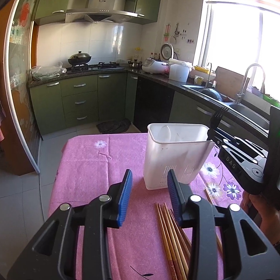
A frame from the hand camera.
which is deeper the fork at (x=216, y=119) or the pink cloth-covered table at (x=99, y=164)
The pink cloth-covered table.
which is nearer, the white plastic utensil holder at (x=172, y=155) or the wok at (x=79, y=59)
The white plastic utensil holder.
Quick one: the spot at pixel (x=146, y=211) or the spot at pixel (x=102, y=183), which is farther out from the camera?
The spot at pixel (x=102, y=183).
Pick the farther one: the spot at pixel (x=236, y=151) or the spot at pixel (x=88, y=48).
The spot at pixel (x=88, y=48).
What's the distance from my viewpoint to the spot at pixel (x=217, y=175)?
362 mm.
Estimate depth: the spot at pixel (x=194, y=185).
333 mm.
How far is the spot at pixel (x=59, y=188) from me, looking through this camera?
282 mm.
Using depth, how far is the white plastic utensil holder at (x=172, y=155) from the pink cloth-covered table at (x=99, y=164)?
225 mm.
